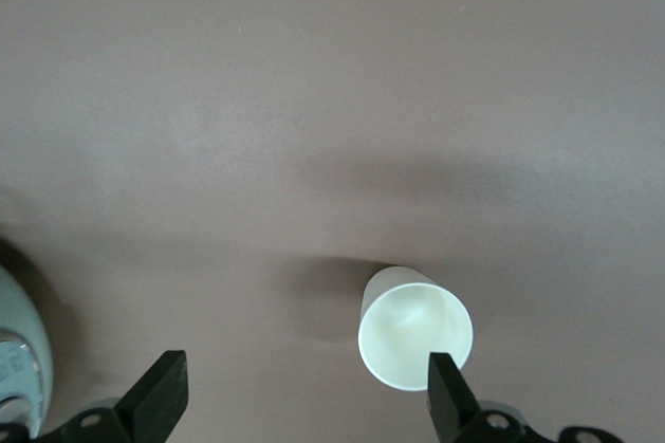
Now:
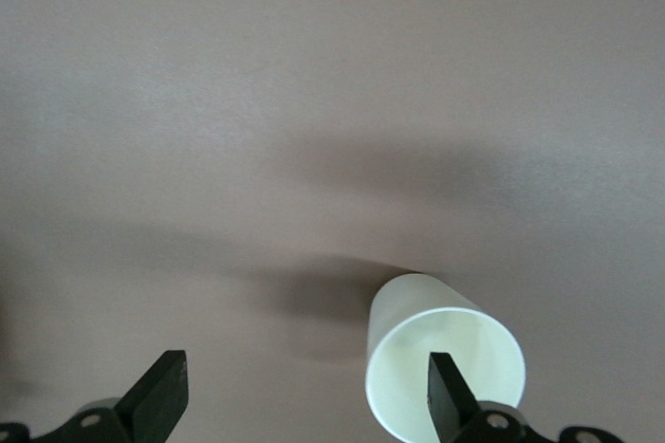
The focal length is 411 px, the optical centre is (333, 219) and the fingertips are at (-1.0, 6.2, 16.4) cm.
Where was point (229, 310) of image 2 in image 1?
[251, 303]
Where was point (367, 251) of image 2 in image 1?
[358, 250]
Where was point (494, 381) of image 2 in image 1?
[454, 344]
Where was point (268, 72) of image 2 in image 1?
[272, 122]
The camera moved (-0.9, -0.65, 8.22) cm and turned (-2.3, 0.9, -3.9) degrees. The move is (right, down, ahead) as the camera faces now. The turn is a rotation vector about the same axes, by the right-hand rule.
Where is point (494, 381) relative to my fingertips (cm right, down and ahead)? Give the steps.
In image 1: (454, 344)
Lens distortion: small
Corrected for the turn = (454, 344) rotated by (2.3, -0.9, 3.9) degrees = (438, 333)
Shift in x = 438 − 494 = -56 px
Pixels from centre = 438 − 333 = 105 px
Depth = (focal length × move right − pixels from centre × move ahead) ÷ shift = (411 × (-0.9) − 105 × 8.22) ÷ (-56) = (-369.9 − 863.1) ÷ (-56) = -1233 ÷ (-56) = 22.0 cm
Right of the camera ≈ 8.7 cm
Down from the camera ≈ 8.8 cm
Offset = (right, down, depth) − fingertips = (8.7, 8.8, 22.0) − (-1.0, 6.2, 16.4) = (9.7, 2.6, 5.6) cm
Between the fingers? no
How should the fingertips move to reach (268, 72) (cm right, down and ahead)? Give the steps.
In image 1: (272, 122)
Lens distortion: small
Corrected for the turn = (272, 122) rotated by (2.3, -0.9, 3.9) degrees = (272, 100)
Shift in y = 100 − 72 = 28 px
Pixels from centre = 100 − 219 = -119 px
Depth = (focal length × move down − pixels from centre × move ahead) ÷ shift = (411 × (-0.65) − (-119) × 8.22) ÷ 28 = (-267.15 − (-978.18)) ÷ 28 = 711.03 ÷ 28 = 25.4 cm
Right of the camera = (x − centre x) × depth ÷ focal length = (268 − 333) × 25.4 ÷ 411 = -4.0 cm
Down from the camera = (y − centre y) × depth ÷ focal length = (72 − 219) × 25.4 ÷ 411 = -9.1 cm
Offset = (right, down, depth) − fingertips = (-4.0, -9.1, 25.4) − (-1.0, 6.2, 16.4) = (-3.0, -15.3, 9.0) cm
Between the fingers? no
